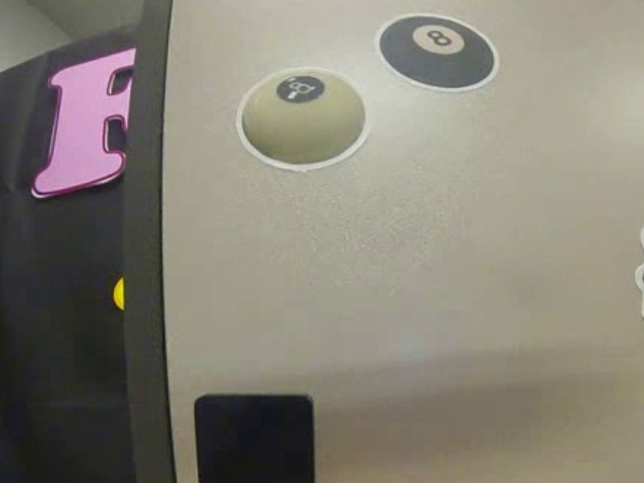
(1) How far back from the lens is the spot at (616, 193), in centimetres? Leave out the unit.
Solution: 14.5
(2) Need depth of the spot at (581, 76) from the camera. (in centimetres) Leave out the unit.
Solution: 16.1
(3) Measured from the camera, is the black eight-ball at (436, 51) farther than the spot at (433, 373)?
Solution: yes
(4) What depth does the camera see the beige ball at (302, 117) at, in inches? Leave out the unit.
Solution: 6.4
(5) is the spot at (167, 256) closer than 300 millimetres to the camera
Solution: yes
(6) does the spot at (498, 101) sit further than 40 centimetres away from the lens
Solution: no
